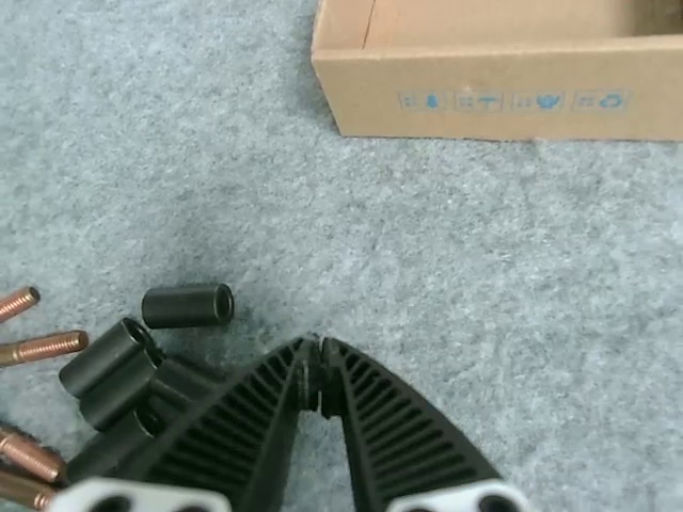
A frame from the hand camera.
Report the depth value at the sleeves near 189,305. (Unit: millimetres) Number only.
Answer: 196
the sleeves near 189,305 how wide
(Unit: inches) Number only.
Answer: 0.7
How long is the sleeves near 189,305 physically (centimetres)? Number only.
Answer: 3.8
